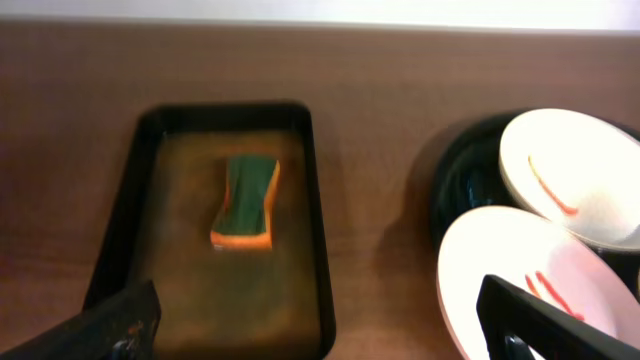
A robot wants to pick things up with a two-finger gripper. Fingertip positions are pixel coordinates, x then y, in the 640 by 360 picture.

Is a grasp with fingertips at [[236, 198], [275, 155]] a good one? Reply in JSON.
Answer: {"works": false, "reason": "finger_hits_object"}

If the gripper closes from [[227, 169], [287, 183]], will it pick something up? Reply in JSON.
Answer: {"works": true}

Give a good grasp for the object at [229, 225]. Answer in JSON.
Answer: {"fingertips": [[218, 203], [283, 208]]}

